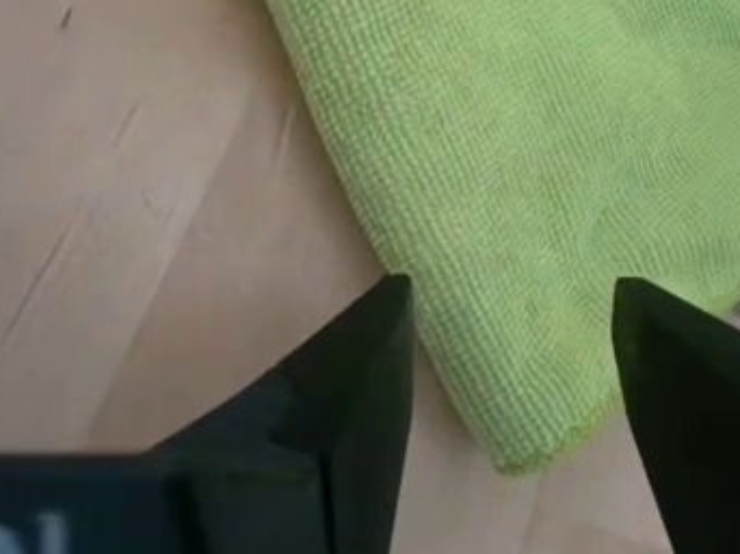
**How far should the fingers shift up or down, in the wrist frame, to be in line with the lime green towel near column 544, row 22? Measure in centimetres. Round it. Answer in a sentence.**
Moving 4 cm up aligns it.

**Compute the depth of the lime green towel in camera coordinates. Measure in centimetres. Round it. Tell me briefly.**
Depth: 16 cm.

**quick check: the lime green towel left or right of the tool tip
Tell me briefly.**
Right, no doubt.

